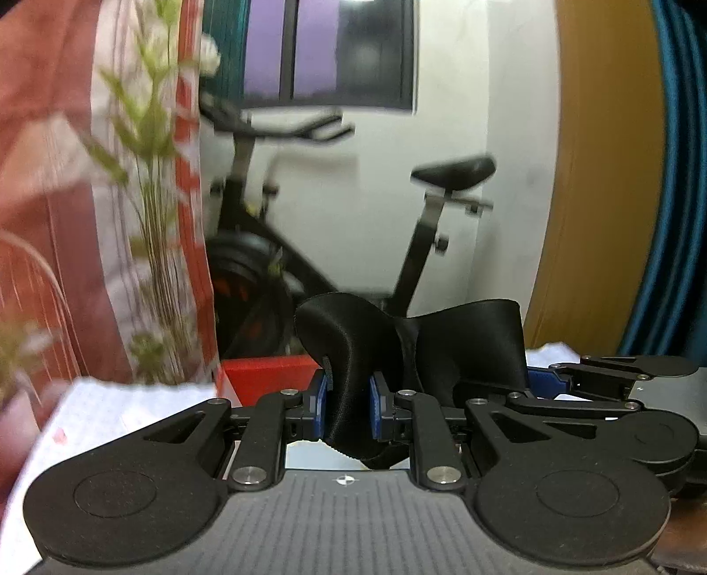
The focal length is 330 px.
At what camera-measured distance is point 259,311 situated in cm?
105.4

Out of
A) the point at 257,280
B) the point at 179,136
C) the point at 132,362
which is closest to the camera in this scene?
the point at 132,362

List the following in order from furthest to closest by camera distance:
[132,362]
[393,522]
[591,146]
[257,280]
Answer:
[257,280] > [132,362] > [591,146] > [393,522]

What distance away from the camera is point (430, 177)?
84.7 centimetres

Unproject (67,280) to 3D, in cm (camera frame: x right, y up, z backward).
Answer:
(-46.8, 3.2, -40.6)

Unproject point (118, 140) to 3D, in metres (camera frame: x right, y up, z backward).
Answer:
(-0.441, 0.307, -0.469)

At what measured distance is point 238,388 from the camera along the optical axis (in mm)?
312

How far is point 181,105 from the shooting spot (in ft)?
2.086

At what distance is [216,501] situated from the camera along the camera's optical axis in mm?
50

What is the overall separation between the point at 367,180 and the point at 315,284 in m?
0.438

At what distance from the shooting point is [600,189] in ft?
1.693

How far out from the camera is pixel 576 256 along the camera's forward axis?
58.8 cm

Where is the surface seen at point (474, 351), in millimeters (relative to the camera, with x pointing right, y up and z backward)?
(75, -30, -181)

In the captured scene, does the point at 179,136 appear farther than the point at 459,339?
Yes

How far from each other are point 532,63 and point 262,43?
1082 mm

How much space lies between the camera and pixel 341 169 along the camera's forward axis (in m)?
1.137

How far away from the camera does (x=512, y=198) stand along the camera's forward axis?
86.5 centimetres

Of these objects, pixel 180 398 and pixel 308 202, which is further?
pixel 308 202

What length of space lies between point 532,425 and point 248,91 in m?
1.503

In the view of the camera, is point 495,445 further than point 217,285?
No

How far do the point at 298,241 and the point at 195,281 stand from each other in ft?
1.638

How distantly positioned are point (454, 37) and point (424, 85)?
24.6cm

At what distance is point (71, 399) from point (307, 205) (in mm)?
1011
